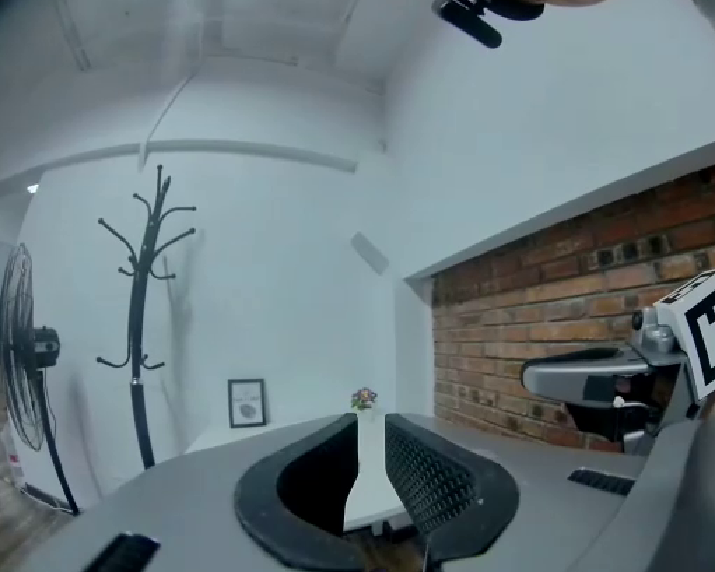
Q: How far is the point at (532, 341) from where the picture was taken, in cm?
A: 50.4
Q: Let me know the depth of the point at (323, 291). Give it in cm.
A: 102.6
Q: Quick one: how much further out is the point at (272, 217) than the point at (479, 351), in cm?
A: 34.2
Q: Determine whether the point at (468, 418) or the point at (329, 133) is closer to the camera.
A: point at (468, 418)
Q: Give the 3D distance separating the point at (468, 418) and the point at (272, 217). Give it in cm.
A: 127.7
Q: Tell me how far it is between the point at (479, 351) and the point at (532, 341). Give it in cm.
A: 21.4
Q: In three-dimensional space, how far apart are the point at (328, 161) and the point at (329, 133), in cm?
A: 21.4
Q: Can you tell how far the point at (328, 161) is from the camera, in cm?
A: 118.3
